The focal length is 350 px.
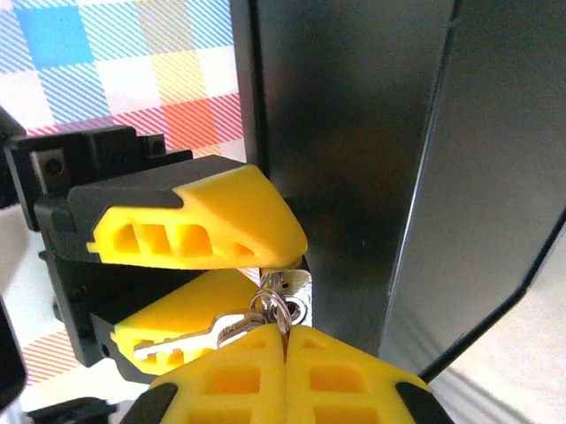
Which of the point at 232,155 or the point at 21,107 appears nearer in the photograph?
the point at 21,107

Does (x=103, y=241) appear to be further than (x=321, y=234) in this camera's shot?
No

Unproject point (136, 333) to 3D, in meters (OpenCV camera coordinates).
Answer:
(-0.049, 0.041, 0.119)

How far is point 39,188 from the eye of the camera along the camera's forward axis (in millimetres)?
124

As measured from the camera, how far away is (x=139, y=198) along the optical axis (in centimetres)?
10.1

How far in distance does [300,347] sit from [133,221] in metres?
0.06

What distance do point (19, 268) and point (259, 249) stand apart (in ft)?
0.32

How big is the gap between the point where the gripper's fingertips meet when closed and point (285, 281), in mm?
17

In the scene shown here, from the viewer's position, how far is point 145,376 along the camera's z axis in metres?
0.12

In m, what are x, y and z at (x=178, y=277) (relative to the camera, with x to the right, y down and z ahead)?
(-0.044, 0.028, 0.151)

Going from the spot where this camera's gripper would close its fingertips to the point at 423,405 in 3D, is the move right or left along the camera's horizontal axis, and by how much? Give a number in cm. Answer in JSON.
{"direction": "right", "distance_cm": 2.2}

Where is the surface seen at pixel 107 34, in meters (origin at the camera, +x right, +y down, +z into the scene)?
(-0.289, -0.302, 0.580)

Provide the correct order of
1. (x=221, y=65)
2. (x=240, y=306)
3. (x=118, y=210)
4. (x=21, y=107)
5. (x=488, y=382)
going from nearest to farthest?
(x=118, y=210) → (x=240, y=306) → (x=488, y=382) → (x=21, y=107) → (x=221, y=65)

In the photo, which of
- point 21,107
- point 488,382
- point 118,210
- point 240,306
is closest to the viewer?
point 118,210

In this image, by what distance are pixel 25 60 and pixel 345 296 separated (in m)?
0.65

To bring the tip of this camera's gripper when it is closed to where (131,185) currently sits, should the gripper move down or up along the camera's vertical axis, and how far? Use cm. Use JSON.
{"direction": "up", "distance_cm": 4.3}

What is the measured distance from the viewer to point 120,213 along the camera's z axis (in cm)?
10.4

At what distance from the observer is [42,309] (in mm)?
138

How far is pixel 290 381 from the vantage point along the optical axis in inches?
2.50

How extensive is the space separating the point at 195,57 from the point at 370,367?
0.68m

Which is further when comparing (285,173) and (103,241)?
(285,173)

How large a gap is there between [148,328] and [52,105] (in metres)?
0.59

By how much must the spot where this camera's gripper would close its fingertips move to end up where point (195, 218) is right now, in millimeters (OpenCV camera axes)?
(-25, -34, 6)

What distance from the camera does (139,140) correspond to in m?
0.15

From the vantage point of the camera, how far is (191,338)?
0.11m

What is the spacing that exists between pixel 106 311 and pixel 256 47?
115mm

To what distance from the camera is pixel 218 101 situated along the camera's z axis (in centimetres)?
67.1
